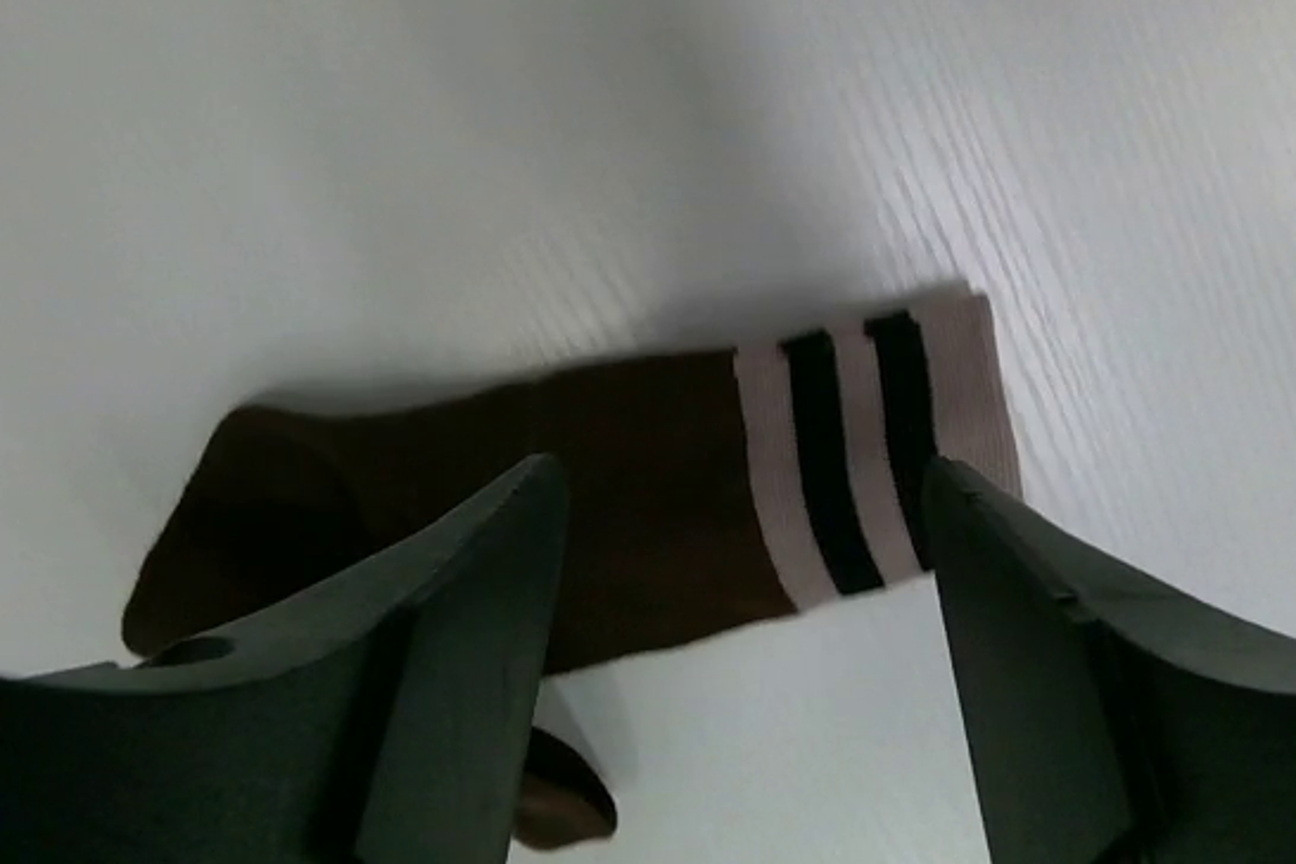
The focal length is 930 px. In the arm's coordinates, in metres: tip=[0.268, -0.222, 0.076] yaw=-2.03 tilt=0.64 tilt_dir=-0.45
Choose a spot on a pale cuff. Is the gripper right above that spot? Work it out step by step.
Pale cuff: at (867, 428)
Where the gripper would land: (755, 386)
Gap right in the image ≈ 0.026 m
Gap up in the image ≈ -0.010 m
Image right, in the arm's axes = (cos(yaw), sin(yaw)) = (cos(-2.03), sin(-2.03)) = (-0.443, -0.896)
Image up, in the arm's axes = (-sin(yaw), cos(yaw)) = (0.896, -0.443)
Move = gap right × image right + gap up × image up = 0.026 × (-0.443, -0.896) + (-0.010) × (0.896, -0.443) = (-0.020, -0.019) m
Goal = tip + move = (0.268, -0.222) + (-0.020, -0.019) = (0.248, -0.241) m
Distance to move = √((-0.020)² + (-0.019)²) = 0.028 m
Lined up (within 0.02 m)? 0.028 ≥ 0.02, so no
